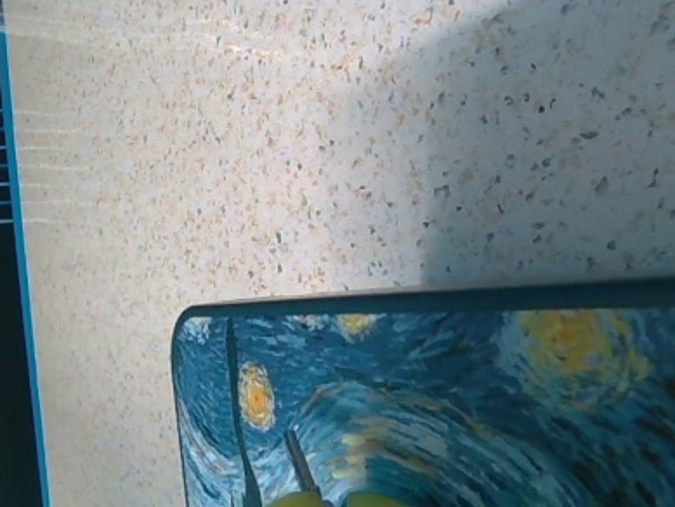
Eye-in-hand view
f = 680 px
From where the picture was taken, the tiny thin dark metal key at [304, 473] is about 0.111 metres away.
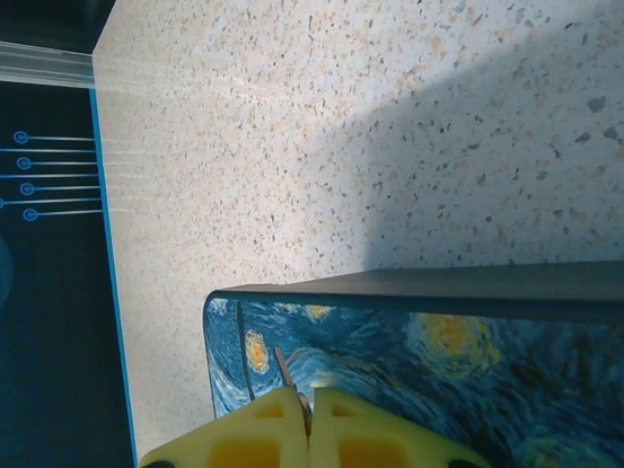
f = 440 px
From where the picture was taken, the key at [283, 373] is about 0.112 metres away.
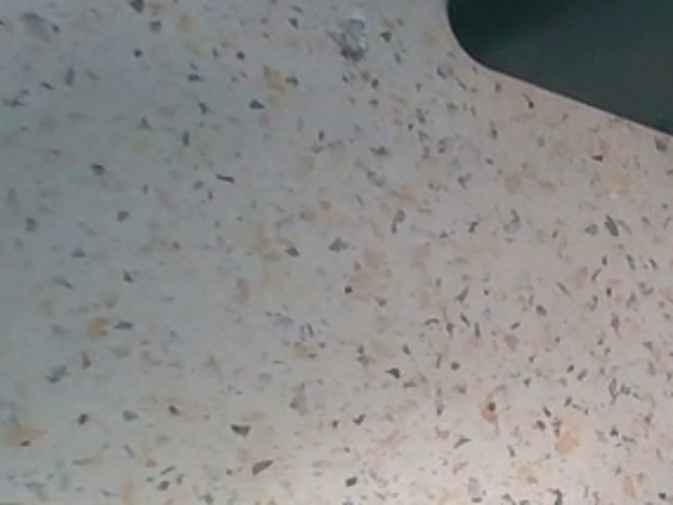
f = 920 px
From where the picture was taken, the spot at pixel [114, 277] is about 0.160 metres away.
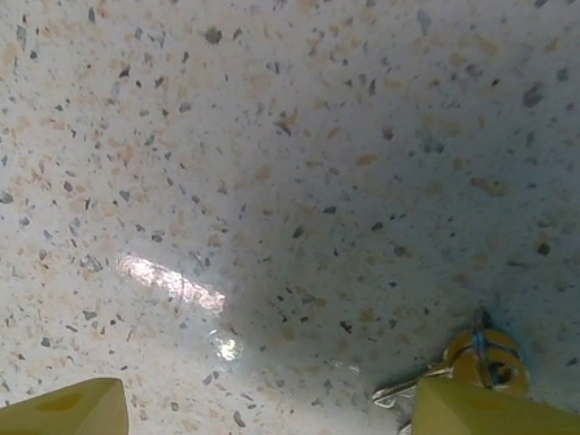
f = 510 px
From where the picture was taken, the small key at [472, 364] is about 0.100 metres away.
